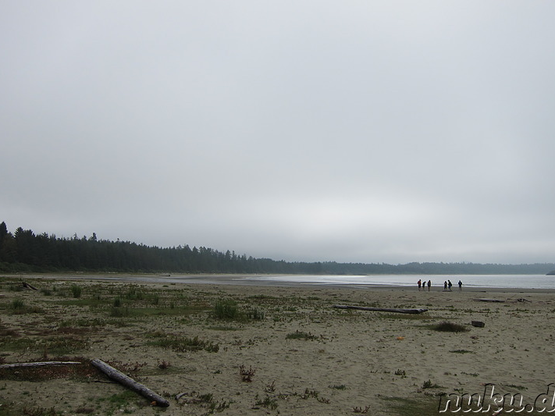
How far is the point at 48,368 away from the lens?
32.9ft

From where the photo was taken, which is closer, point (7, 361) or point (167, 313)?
point (7, 361)

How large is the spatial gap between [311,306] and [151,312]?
12.2 m

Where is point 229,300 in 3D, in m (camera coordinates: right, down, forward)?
(-3.72, 7.27, 29.91)

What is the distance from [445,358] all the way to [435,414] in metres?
5.65

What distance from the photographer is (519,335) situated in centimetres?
1801

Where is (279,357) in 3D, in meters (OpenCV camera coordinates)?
(0.04, 4.96, 12.71)

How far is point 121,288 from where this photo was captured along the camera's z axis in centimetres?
4354

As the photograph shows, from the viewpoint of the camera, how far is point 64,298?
95.9 ft

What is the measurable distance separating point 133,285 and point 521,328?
44.1 meters

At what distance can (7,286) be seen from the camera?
1525 inches

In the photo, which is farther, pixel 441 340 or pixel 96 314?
pixel 96 314

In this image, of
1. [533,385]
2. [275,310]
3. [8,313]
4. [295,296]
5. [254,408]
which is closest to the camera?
[254,408]

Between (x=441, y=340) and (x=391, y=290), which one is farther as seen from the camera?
(x=391, y=290)

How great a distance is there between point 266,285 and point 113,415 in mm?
65168

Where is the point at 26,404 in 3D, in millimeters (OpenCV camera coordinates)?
(-5109, 4019, 7715)

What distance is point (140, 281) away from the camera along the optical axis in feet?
235

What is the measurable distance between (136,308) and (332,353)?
15.3 metres

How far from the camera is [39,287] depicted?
40.4m

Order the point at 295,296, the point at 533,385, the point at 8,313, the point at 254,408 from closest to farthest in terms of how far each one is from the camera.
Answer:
the point at 254,408, the point at 533,385, the point at 8,313, the point at 295,296

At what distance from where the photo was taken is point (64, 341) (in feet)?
43.7

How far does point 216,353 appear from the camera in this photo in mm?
12902

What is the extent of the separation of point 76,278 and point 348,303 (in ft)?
210
